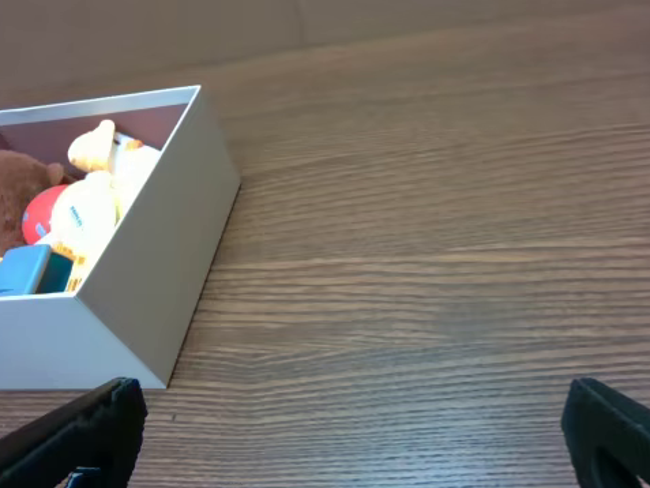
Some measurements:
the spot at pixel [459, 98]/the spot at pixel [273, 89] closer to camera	the spot at pixel [459, 98]
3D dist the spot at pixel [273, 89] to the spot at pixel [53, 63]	14 inches
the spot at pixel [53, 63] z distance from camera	25 inches
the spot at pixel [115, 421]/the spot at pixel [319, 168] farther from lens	the spot at pixel [319, 168]
